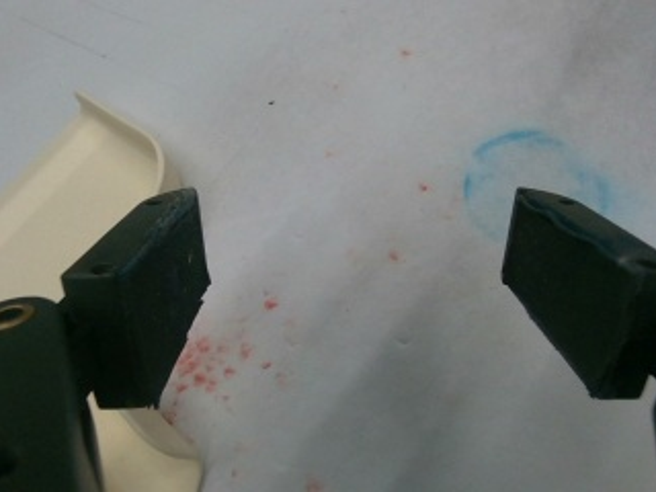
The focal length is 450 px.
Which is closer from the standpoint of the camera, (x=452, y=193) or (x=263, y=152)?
(x=452, y=193)

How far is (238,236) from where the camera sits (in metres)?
0.172

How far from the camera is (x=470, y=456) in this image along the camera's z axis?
0.120 meters

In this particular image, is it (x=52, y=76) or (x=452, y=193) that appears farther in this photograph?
(x=52, y=76)

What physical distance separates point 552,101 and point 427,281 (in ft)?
0.282

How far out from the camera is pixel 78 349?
0.246 feet

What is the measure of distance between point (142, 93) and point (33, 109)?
0.070 meters

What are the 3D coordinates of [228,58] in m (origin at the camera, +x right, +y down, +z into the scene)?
(-0.050, -0.095, 0.225)

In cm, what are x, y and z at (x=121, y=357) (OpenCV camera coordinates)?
(-3.6, 1.9, 7.7)

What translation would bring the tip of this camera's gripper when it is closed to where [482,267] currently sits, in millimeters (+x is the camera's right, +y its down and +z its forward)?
(44, 11, 35)

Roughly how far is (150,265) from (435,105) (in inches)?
5.34

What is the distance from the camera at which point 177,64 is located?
0.764ft

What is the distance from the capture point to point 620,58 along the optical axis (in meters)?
0.166

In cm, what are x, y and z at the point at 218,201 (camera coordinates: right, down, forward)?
(-4.5, -1.8, 18.3)

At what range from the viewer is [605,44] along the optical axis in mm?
171

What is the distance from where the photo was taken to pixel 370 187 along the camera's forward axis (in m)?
0.168

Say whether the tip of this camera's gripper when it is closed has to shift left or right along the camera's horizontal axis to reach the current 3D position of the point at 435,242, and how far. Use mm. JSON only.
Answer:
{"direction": "right", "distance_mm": 31}

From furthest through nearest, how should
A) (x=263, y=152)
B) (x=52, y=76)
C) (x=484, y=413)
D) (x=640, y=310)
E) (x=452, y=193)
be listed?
(x=52, y=76)
(x=263, y=152)
(x=452, y=193)
(x=484, y=413)
(x=640, y=310)

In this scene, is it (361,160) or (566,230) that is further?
(361,160)

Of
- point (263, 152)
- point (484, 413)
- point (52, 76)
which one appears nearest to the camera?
point (484, 413)

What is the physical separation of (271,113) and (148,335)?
0.140 m

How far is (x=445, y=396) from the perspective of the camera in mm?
128

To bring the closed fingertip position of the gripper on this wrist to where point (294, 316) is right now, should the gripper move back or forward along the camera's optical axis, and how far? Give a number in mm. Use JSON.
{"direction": "forward", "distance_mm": 44}

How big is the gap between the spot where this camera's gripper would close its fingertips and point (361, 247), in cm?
5.0

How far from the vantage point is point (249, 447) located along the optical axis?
0.444 feet

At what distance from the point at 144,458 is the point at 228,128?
0.135m

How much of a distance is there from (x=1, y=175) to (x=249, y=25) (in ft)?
0.488
